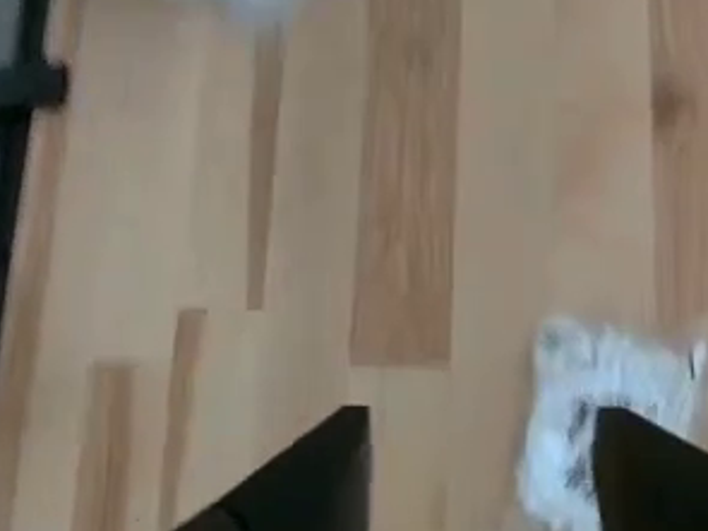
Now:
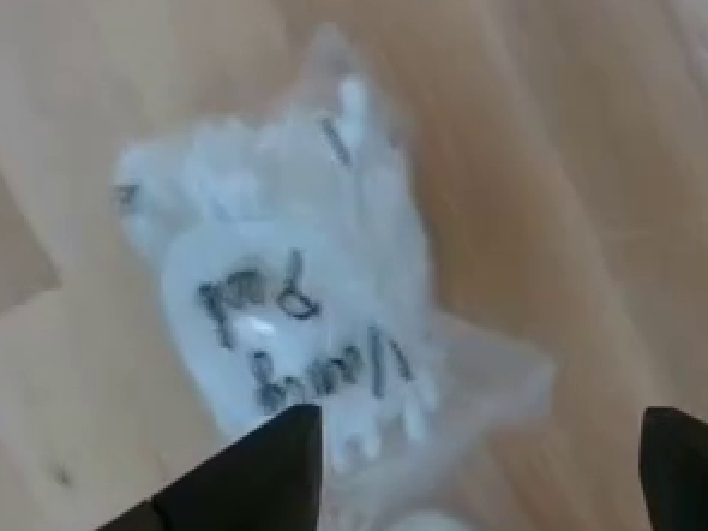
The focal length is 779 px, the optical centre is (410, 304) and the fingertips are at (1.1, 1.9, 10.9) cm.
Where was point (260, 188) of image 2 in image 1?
[646, 369]
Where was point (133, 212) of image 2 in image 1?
[555, 349]
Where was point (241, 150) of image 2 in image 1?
[638, 347]
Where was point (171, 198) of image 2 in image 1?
[589, 352]
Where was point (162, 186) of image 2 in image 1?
[582, 343]
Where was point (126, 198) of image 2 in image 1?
[551, 340]
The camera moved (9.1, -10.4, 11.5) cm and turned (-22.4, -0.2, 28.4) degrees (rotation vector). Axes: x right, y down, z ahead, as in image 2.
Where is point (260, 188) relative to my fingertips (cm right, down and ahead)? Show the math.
In image 1: (646, 369)
Lens distortion: small
Corrected for the turn = (646, 369) rotated by (22.4, 0.2, -28.4) degrees = (591, -65)
Parallax in x = 591 - 260 = 331 px
Pixels from centre = 591 - 410 = 181 px
Depth = (focal length · move right - pixels from centre · move ahead) / parallax = (779 · 9.1 - 181 · 11.5) / 331 = (7088.9 - 2081.5) / 331 = 5007.4 / 331 = 15.1 cm
Right of the camera = (x - centre x) · depth / focal length = (260 - 410) · 15.1 / 779 = -2.9 cm
Down from the camera = (y - centre y) · depth / focal length = (188 - 304) · 15.1 / 779 = -2.2 cm
Offset = (right, down, depth) - fingertips = (-2.9, -2.2, 15.1) - (1.1, 1.9, 10.9) = (-4.0, -4.1, 4.2) cm
Between the fingers? no
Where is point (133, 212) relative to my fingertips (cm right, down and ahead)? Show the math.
In image 1: (555, 349)
Lens distortion: small
Corrected for the turn = (555, 349) rotated by (22.4, 0.2, -28.4) degrees = (494, -36)
Parallax in x = 494 - 133 = 361 px
Pixels from centre = 494 - 410 = 84 px
Depth = (focal length · move right - pixels from centre · move ahead) / parallax = (779 · 9.1 - 84 · 11.5) / 361 = (7088.9 - 966) / 361 = 6122.9 / 361 = 17.0 cm
Right of the camera = (x - centre x) · depth / focal length = (133 - 410) · 17.0 / 779 = -6.0 cm
Down from the camera = (y - centre y) · depth / focal length = (212 - 304) · 17.0 / 779 = -2.0 cm
Offset = (right, down, depth) - fingertips = (-6.0, -2.0, 17.0) - (1.1, 1.9, 10.9) = (-7.1, -3.9, 6.1) cm
Between the fingers? no
